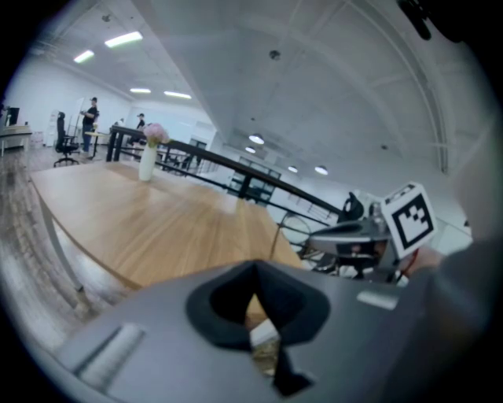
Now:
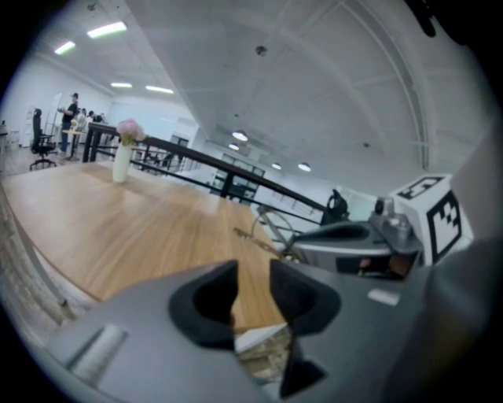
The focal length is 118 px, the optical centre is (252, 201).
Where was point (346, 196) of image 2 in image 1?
[364, 200]
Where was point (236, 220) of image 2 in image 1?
[254, 220]
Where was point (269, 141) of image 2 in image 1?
[285, 144]
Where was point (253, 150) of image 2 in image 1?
[269, 153]
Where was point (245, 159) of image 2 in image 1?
[261, 162]
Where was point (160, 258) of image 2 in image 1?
[185, 248]
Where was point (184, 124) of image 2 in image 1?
[202, 128]
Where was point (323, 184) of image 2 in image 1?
[340, 188]
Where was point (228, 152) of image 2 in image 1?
[244, 155]
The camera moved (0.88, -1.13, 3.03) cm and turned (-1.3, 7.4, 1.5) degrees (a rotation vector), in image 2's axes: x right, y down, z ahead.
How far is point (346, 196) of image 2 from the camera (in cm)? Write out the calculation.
In image 1: (364, 200)
Lens distortion: too large to triangulate
Depth by eye ≈ 493.5 cm
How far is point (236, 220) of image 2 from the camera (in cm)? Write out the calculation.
In image 1: (254, 220)
Lens distortion: small
With the camera's turn undone = (254, 220) rotated by (1.3, -7.4, -1.5) degrees = (239, 218)
Disparity in x = 239 - 236 = 3 px, too small to triangulate
Depth by eye ≈ 57.6 cm
